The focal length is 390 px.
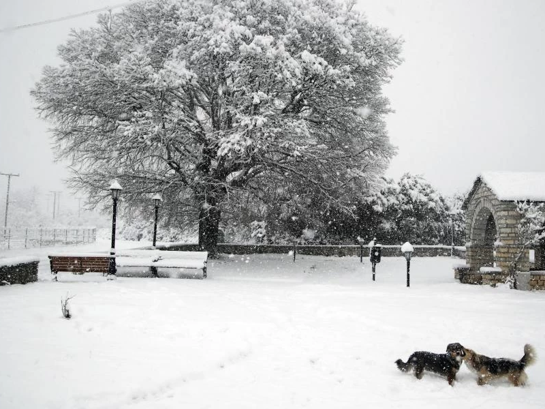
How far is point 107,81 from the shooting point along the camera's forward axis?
14.7 meters

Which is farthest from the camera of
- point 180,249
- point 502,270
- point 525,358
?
point 180,249

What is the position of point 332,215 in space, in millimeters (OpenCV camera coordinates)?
(4071, 722, 26207)

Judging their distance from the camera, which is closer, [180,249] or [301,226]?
[180,249]

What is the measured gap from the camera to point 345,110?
1613 centimetres

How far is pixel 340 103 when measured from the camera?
52.8ft

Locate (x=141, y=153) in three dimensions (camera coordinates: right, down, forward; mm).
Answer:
(-5325, -2069, 16240)

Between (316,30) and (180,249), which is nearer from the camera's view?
(316,30)

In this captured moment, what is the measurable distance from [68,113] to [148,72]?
4536 millimetres

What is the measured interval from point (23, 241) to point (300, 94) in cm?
2951

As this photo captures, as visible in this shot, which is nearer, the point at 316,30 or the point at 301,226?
the point at 316,30

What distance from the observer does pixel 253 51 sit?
12805 millimetres

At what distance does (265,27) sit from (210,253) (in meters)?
10.3

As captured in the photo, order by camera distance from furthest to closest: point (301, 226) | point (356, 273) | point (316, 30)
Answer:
point (301, 226)
point (356, 273)
point (316, 30)

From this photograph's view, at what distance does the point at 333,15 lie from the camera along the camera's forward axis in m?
14.7

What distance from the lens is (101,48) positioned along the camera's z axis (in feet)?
50.8

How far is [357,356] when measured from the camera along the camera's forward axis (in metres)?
5.57

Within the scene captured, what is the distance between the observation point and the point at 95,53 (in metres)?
15.2

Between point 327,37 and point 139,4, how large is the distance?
24.5ft

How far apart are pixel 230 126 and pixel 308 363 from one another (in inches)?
498

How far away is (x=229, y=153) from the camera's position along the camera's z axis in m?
14.6

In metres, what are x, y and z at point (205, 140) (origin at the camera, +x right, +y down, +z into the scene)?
(-2.73, -2.61, 16.14)

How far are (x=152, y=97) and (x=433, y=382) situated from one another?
13915 millimetres
